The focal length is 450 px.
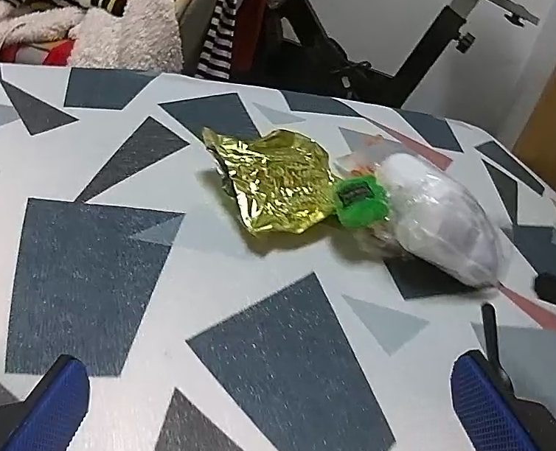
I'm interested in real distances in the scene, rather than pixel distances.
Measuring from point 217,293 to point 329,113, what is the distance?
0.349 metres

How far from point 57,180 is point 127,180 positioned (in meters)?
0.057

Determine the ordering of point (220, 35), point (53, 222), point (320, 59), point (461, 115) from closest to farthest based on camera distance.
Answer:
point (53, 222) < point (220, 35) < point (320, 59) < point (461, 115)

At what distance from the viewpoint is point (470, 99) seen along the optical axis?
1.241 m

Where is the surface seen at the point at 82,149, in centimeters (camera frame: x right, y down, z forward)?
(-16.9, -6.6, 36.4)

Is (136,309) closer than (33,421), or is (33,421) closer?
(33,421)

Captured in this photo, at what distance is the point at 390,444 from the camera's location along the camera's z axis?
230 mm

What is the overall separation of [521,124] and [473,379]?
1323mm

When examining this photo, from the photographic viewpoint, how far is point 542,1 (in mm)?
1007

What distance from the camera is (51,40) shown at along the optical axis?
0.649 meters

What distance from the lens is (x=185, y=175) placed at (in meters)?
0.375

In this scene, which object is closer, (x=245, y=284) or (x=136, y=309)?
(x=136, y=309)

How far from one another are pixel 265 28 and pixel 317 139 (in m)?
0.768

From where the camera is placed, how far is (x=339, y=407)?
0.795ft

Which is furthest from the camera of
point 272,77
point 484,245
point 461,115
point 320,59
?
point 461,115

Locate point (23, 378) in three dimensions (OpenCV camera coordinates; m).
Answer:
(-0.131, 0.079, 0.199)

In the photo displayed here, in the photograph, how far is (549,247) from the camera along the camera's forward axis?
18.11 inches

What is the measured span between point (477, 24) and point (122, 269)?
1248 millimetres

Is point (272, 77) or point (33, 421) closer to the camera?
point (33, 421)

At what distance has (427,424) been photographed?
246 mm

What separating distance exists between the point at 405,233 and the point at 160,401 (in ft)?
0.669

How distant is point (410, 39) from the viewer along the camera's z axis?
1242mm

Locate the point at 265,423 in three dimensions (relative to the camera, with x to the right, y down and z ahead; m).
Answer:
(-0.006, 0.104, 0.223)
